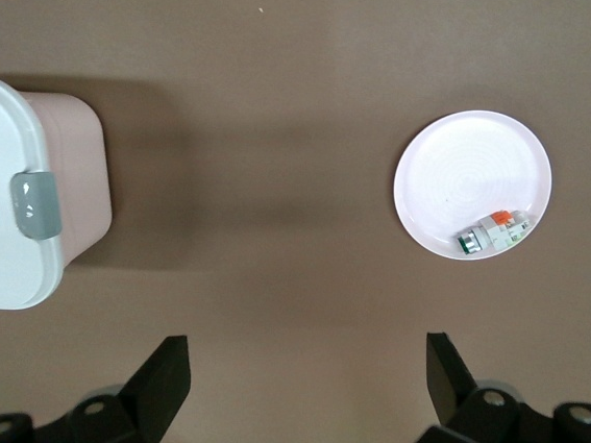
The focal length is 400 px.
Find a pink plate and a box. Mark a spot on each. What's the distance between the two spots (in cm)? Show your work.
Pink plate: at (468, 177), depth: about 49.3 cm
Box: at (31, 203), depth: about 37.4 cm
Gap across the image: about 44.8 cm
Depth gap = 49.3 - 37.4 = 11.9 cm
Distance = sqrt(gap across the image^2 + depth gap^2) = sqrt(44.8^2 + 11.9^2) = 46.4 cm
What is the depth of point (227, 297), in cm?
56.5
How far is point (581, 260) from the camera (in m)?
0.512
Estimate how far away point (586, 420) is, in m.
0.092
